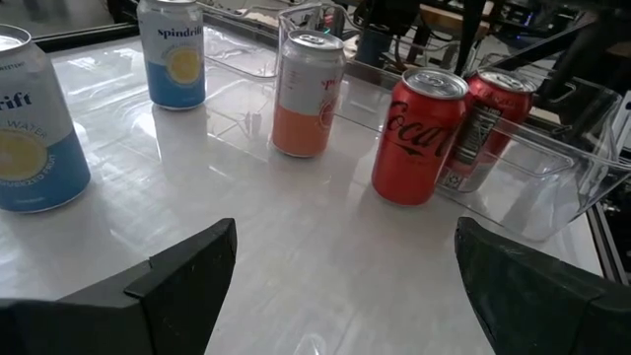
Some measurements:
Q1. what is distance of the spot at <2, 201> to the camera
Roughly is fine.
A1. 232 mm

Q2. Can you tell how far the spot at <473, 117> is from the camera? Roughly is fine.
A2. 292 mm

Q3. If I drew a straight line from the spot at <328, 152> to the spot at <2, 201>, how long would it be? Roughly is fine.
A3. 294 mm

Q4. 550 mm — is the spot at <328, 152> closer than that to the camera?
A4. yes

